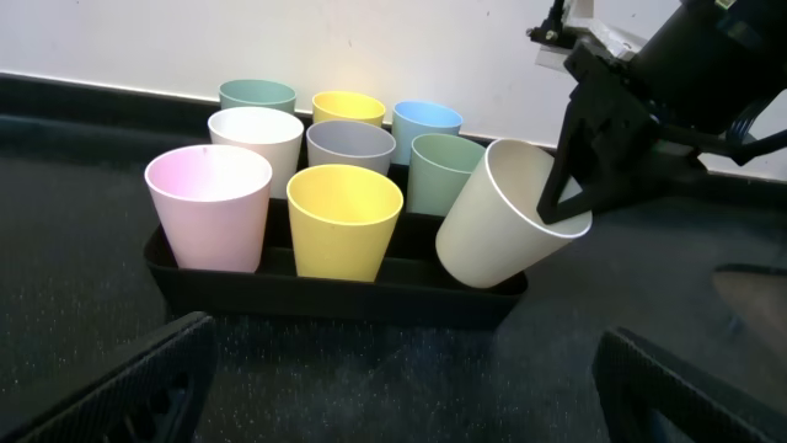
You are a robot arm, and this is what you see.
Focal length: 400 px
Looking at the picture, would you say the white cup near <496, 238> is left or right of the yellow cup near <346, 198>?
right

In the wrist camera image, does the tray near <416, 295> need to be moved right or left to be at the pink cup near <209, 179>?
left

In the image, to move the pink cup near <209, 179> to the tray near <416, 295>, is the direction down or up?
down

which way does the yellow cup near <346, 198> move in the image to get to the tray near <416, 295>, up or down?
down

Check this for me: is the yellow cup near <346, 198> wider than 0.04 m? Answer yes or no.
yes

